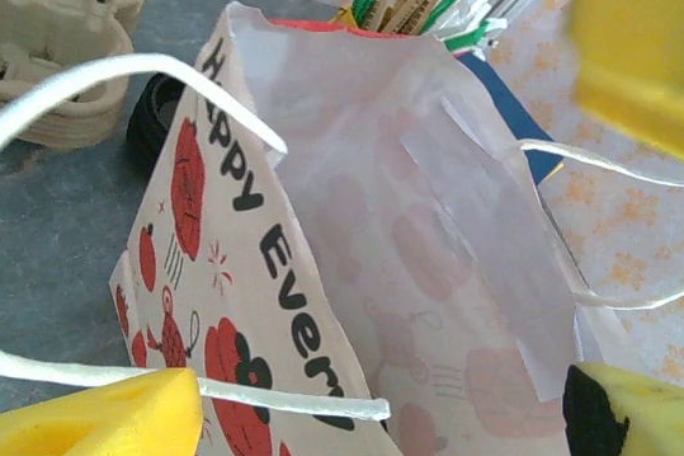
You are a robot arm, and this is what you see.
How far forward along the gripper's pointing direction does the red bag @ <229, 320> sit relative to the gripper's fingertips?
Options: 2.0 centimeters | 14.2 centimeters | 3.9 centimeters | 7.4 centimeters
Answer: 7.4 centimeters
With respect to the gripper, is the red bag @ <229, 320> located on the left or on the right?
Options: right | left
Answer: left
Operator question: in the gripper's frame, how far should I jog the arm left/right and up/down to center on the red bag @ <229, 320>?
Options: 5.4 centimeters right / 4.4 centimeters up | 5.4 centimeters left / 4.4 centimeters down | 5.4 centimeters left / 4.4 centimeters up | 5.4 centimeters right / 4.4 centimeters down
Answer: 5.4 centimeters left / 4.4 centimeters down
